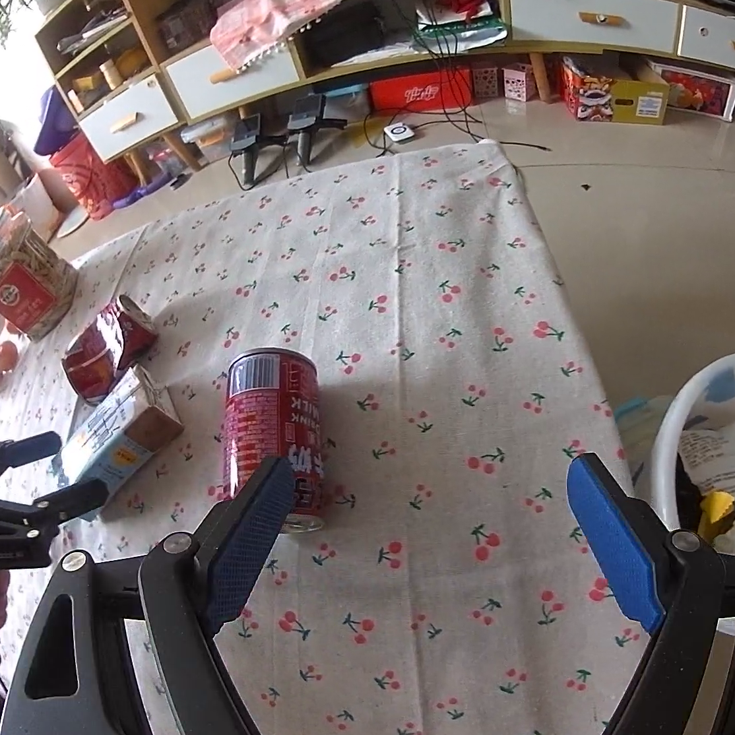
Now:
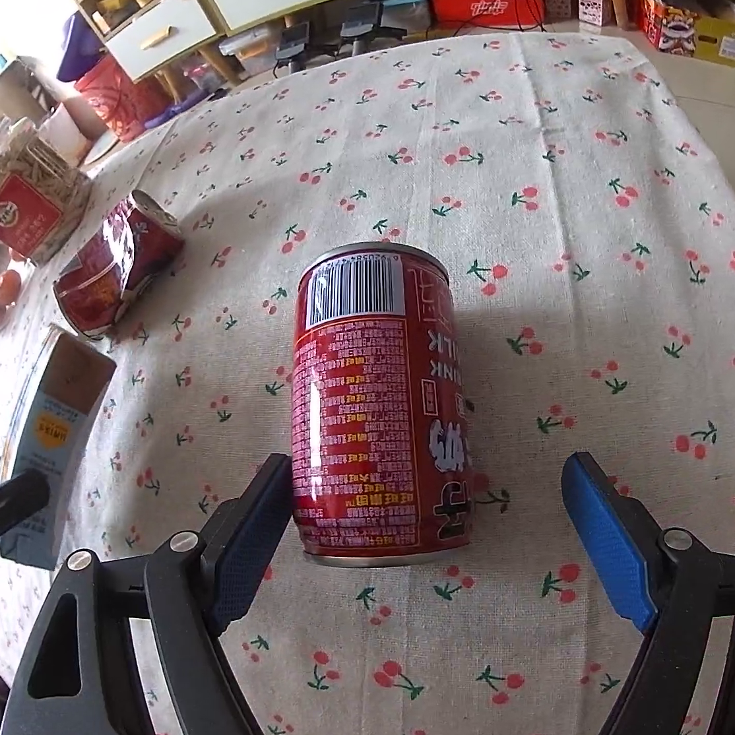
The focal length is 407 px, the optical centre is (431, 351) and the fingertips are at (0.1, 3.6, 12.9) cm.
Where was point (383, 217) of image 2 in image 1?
[287, 322]
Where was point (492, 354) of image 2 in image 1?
[348, 411]
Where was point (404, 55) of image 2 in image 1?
[313, 182]
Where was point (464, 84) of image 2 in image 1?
[352, 210]
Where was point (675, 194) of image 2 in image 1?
[496, 285]
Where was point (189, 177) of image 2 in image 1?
[158, 282]
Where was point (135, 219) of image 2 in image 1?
[123, 319]
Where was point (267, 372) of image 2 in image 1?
[215, 427]
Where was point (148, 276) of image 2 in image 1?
[132, 360]
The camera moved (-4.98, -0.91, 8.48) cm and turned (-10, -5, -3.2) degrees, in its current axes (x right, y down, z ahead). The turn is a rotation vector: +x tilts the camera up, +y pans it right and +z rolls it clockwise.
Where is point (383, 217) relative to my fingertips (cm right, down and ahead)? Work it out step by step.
Match in image 1: (287, 322)
Lens distortion: too large to triangulate
Depth by eye ≈ 17.7 cm
Right of the camera ≈ -2.2 cm
Down from the camera ≈ -6.1 cm
From the fingertips = (right, down, depth) - fingertips = (-2.2, -6.1, 17.7) - (0.1, 3.6, 12.9) = (-2.3, -9.7, 4.8) cm
Between the fingers? no
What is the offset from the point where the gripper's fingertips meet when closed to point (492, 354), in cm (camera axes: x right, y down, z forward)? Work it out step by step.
Match in image 1: (348, 411)
Lens distortion: small
Corrected for the turn = (348, 411) rotated by (10, 5, 3.2) degrees = (384, 336)
Disparity in x = 384 - 492 = -108 px
Pixels from centre = 384 - 431 = -47 px
Depth = (focal length × move right - pixels from centre × move ahead) / disparity = (407 × (-4.98) - (-47) × 8.48) / (-108) = (-2026.86 - (-398.56)) / (-108) = -1628.3 / (-108) = 15.1 cm
Right of the camera = (x - centre x) × depth / focal length = (492 - 431) × 15.1 / 407 = 2.3 cm
Down from the camera = (y - centre y) × depth / focal length = (354 - 351) × 15.1 / 407 = 0.1 cm
From the fingertips = (right, down, depth) - fingertips = (2.3, 0.1, 15.1) - (0.1, 3.6, 12.9) = (2.2, -3.5, 2.2) cm
Between the fingers? no
